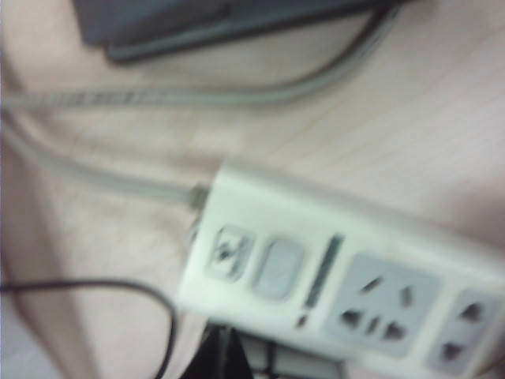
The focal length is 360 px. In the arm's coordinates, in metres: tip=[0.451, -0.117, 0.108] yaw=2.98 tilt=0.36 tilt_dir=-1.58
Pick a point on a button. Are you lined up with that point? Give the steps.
Button: at (278, 269)
Spot straight below the gripper: (239, 281)
Error right in the image ≈ 0.013 m
Error up in the image ≈ 0.005 m
Image right, in the arm's axes = (cos(yaw), sin(yaw)) = (cos(2.98), sin(2.98)) = (-0.987, 0.161)
Image up, in the arm's axes = (-sin(yaw), cos(yaw)) = (-0.161, -0.987)
Move = error right × image right + error up × image up = 0.013 × (-0.987, 0.161) + 0.005 × (-0.161, -0.987) = (-0.014, -0.003) m
New position = tip + move = (0.451, -0.117) + (-0.014, -0.003) = (0.437, -0.120) m
Distance to move = √((-0.014)² + (-0.003)²) = 0.014 m
Lined up (within 0.02 m)? 0.014 < 0.02, so yes
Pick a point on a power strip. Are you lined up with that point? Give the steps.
Power strip: at (331, 285)
Spot straight below the gripper: (239, 281)
Error right in the image ≈ 0.032 m
Error up in the image ≈ 0.000 m
Image right, in the arm's axes = (cos(yaw), sin(yaw)) = (cos(2.98), sin(2.98)) = (-0.987, 0.161)
Image up, in the arm's axes = (-sin(yaw), cos(yaw)) = (-0.161, -0.987)
Move = error right × image right + error up × image up = 0.032 × (-0.987, 0.161) + 0.000 × (-0.161, -0.987) = (-0.032, 0.005) m
New position = tip + move = (0.451, -0.117) + (-0.032, 0.005) = (0.419, -0.112) m
Distance to move = √((-0.032)² + 0.005²) = 0.032 m
Lined up (within 0.02 m)? 0.032 ≥ 0.02, so no
